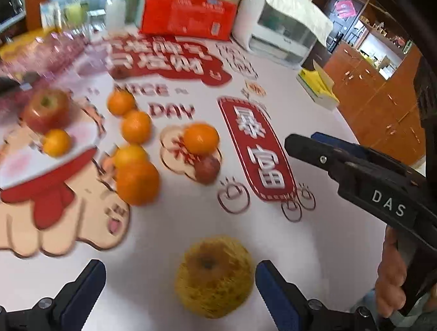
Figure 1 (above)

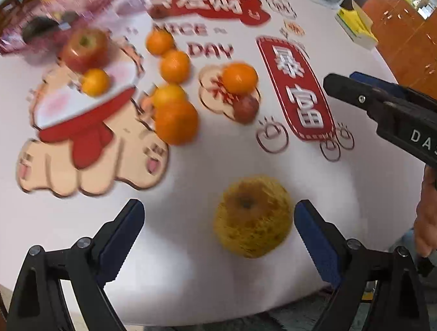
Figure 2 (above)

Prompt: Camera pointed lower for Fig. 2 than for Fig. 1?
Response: yes

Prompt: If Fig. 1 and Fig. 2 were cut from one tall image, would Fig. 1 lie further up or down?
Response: up

